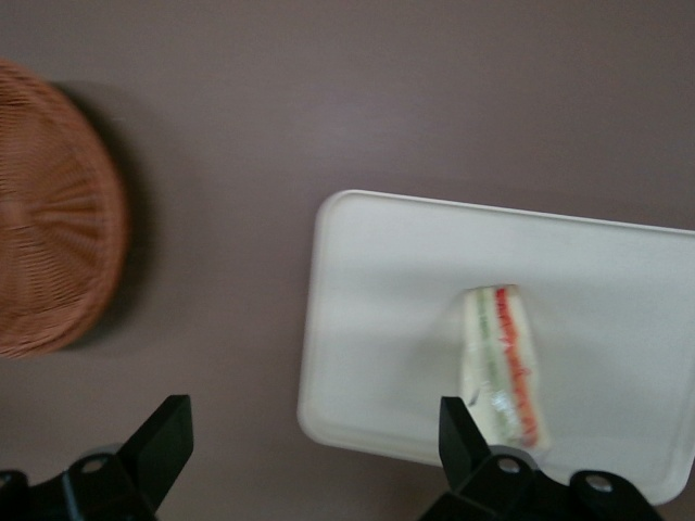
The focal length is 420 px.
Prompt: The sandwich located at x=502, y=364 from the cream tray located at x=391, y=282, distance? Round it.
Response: 12cm.

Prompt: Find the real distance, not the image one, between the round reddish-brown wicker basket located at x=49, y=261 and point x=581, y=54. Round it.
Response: 56cm.

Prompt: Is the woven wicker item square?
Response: No, it's round.

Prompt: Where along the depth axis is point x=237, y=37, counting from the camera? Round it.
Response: 39cm.

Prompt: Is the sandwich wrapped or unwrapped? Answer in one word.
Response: Wrapped

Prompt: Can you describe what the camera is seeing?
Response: A pale rectangular tray with a wrapped sandwich on it sits on a plain grey-brown surface. A reddish-brown wicker item is partly in view on the left. Black gripper fingers show along the bottom edge.

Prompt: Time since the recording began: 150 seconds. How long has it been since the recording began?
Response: It has been 150 seconds since the recording began.

